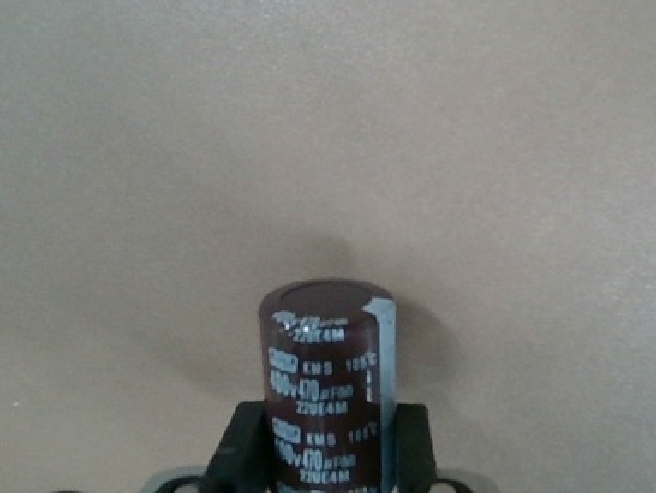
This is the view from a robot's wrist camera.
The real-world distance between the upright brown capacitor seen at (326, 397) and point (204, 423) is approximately 6.9cm.
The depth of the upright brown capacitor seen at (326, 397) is 13.7cm.
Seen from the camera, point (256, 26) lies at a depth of 17.5cm.
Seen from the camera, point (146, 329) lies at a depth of 19.2cm.
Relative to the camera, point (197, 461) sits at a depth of 19.5cm.
